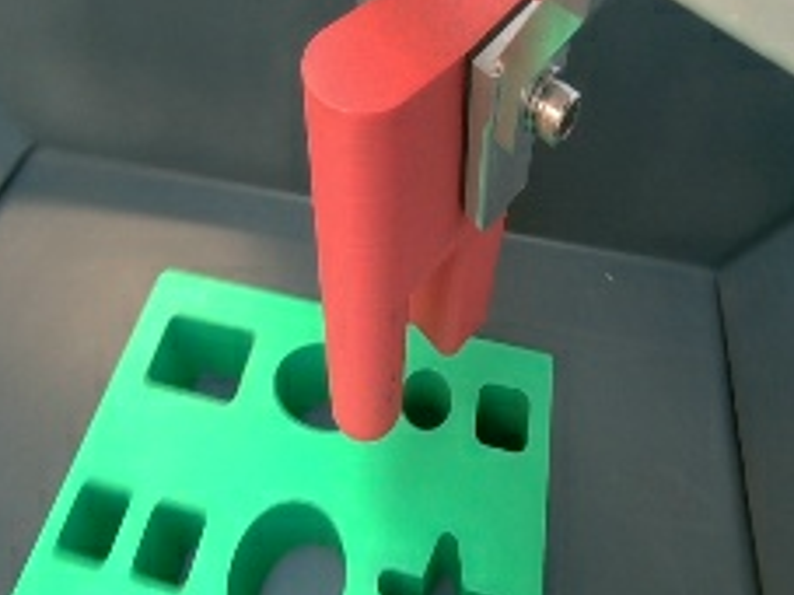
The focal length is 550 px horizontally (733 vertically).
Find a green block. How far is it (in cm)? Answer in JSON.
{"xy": [204, 463], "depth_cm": 26.7}
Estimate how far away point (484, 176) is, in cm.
12.2
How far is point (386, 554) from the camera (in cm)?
24.6
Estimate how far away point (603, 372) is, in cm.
34.5
